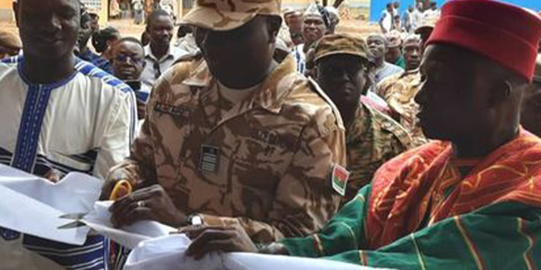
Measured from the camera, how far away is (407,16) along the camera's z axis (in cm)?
2446

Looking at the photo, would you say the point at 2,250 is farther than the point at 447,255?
Yes

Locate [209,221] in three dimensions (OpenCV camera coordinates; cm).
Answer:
(-18, 26, 239)

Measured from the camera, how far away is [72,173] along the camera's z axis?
2.79m

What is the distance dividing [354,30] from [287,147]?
3263 cm

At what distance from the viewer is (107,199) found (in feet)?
8.75

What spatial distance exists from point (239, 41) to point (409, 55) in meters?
5.01

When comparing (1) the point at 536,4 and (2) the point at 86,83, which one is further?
(1) the point at 536,4

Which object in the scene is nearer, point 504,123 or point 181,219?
point 504,123

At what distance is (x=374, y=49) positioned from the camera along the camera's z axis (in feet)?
25.6

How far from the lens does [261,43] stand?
2.60 m

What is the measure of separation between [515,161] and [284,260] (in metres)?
0.64

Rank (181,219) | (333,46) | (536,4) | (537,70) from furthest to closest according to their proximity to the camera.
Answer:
1. (536,4)
2. (333,46)
3. (537,70)
4. (181,219)

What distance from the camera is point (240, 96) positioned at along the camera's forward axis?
267cm

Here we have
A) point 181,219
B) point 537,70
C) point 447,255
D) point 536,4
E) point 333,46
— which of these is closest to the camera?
point 447,255

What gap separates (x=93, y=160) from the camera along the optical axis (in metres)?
3.11

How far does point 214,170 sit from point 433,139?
82 cm

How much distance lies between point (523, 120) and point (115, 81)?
1577 millimetres

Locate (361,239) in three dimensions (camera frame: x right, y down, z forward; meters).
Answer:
(0.26, 0.30, 2.29)

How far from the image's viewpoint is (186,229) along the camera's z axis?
2.25 metres

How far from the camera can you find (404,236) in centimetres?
217

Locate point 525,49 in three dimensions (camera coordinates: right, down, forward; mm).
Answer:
(641, -215, 2046)

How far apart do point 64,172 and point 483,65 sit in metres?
1.70
